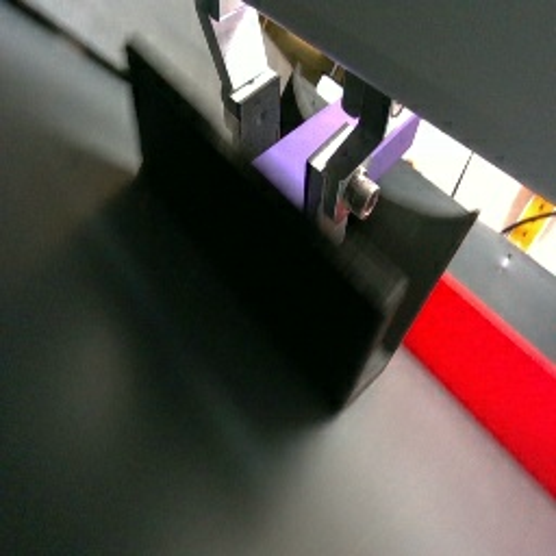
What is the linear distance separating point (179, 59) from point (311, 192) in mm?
319

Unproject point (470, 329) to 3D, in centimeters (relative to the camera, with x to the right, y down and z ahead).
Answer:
(13.9, 2.7, 23.5)

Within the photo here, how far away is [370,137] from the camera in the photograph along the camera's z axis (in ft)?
0.352

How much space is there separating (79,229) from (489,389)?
0.828 ft

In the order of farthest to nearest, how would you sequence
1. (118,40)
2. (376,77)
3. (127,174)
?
(118,40)
(127,174)
(376,77)

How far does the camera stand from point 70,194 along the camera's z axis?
0.351ft

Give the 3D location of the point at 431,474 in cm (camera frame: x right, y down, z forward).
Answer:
(6.0, 5.6, 12.7)

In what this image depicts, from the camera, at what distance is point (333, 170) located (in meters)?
0.107

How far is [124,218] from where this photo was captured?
12.0 centimetres

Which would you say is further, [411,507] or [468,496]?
[468,496]

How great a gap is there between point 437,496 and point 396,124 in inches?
4.68

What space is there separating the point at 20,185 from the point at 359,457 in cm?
11.4

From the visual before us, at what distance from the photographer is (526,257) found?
51.0 centimetres

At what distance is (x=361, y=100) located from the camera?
0.105 metres

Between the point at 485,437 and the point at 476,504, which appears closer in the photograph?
the point at 476,504

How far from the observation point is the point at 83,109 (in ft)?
0.592

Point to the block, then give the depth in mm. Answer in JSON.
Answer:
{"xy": [289, 159], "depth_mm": 143}

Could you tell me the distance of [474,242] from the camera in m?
0.538
